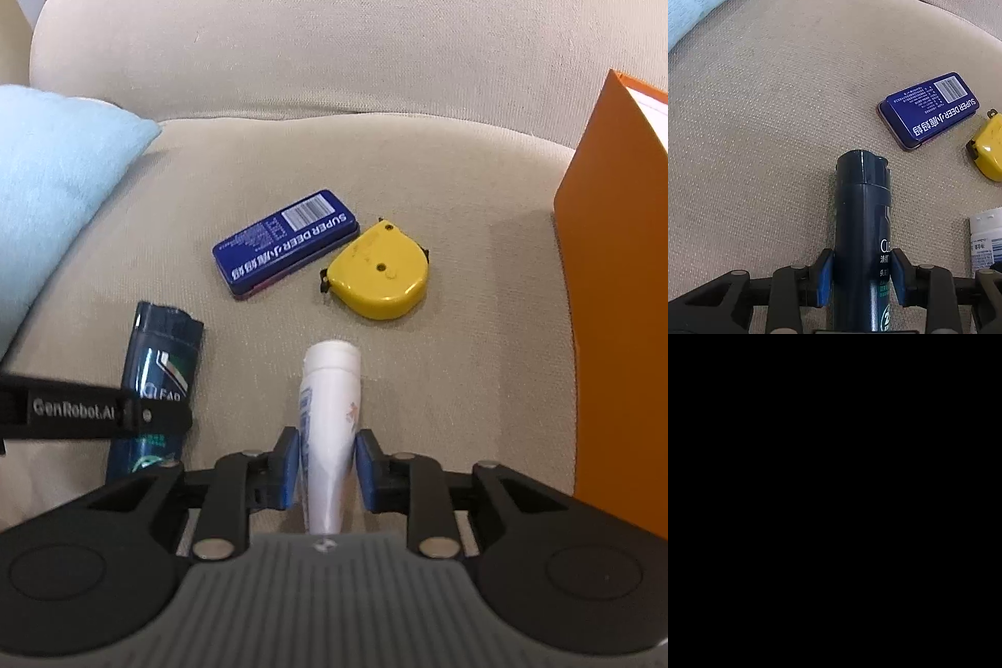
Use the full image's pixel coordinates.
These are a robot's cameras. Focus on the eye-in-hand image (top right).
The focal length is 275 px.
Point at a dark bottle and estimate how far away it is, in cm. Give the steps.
Pixel: (864, 224)
Edge pixels: (835, 240), (889, 241)
Size in the image = √((889 - 835)² + (241 - 240)²) = 54 px
Physical size ≈ 2.8 cm
Depth = focal length × physical size / size in the image = 275 × 2.8 / 54 = 14.3 cm
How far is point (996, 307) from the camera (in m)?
0.070
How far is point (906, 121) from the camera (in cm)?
18.8
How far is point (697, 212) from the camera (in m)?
0.145
